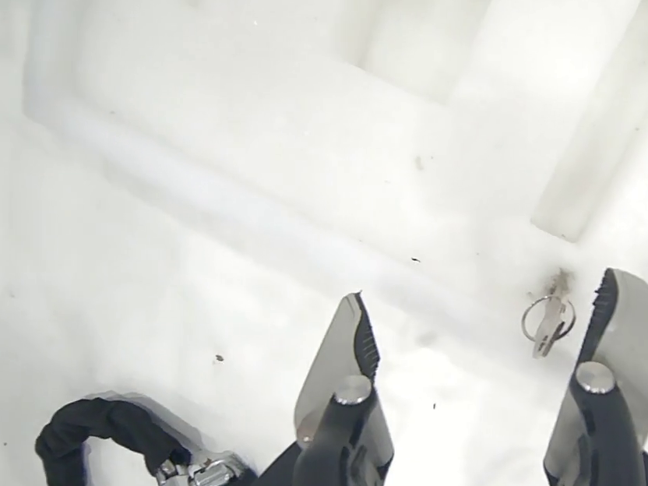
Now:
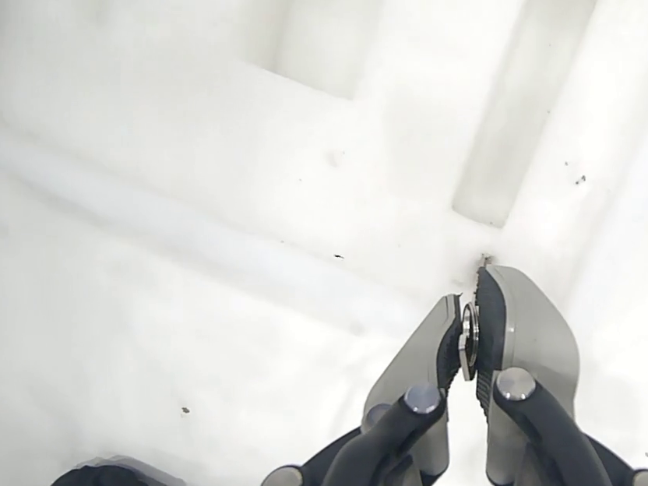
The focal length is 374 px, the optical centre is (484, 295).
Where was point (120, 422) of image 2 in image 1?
[145, 360]
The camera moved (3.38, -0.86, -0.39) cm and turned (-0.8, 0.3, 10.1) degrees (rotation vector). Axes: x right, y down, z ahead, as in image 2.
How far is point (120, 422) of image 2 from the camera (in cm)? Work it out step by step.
Match in image 1: (145, 360)
Lens distortion: too large to triangulate
Estimated depth ≈ 23.4 cm
